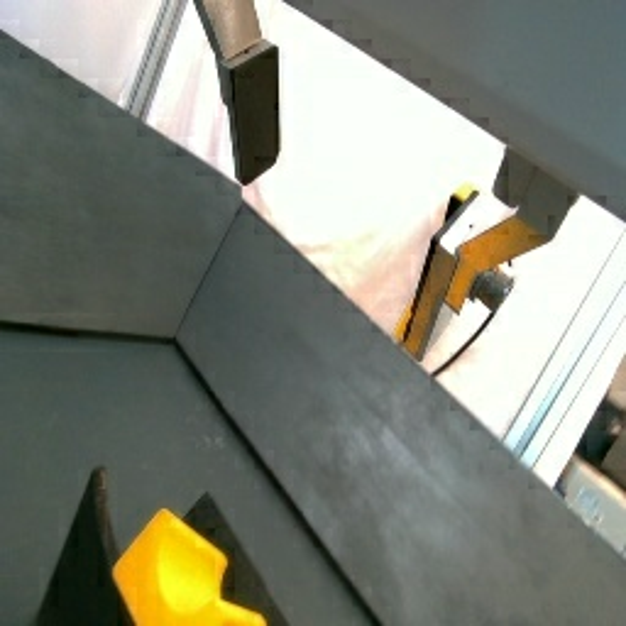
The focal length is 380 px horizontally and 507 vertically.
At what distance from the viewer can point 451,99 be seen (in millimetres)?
72

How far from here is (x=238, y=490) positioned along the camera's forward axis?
14.32 inches

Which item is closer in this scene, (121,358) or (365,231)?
(121,358)

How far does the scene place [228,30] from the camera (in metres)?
0.127

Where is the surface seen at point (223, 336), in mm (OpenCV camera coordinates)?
(-103, 19, 484)

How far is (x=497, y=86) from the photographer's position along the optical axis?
0.065 m

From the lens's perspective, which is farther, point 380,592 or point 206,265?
point 206,265

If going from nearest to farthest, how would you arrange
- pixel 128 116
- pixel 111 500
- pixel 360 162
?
pixel 111 500, pixel 128 116, pixel 360 162

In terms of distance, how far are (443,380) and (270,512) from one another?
11.81 inches

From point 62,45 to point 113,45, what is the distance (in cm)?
10.5

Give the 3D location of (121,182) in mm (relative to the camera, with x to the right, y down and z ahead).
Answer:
(-212, -115, 437)

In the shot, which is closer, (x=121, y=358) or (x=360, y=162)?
(x=121, y=358)

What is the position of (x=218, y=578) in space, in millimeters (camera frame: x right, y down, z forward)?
(-55, 125, 241)

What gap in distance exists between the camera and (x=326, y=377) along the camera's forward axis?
456 millimetres

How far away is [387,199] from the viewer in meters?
0.588

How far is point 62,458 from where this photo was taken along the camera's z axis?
0.275 metres

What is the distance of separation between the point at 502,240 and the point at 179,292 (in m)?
0.455

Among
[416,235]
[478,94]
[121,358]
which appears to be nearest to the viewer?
[478,94]

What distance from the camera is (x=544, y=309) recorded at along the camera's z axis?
49.1 centimetres

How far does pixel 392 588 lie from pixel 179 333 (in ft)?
1.067

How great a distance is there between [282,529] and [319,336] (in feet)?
0.612

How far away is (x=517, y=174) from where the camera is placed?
0.089 m

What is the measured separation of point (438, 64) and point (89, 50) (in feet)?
3.325
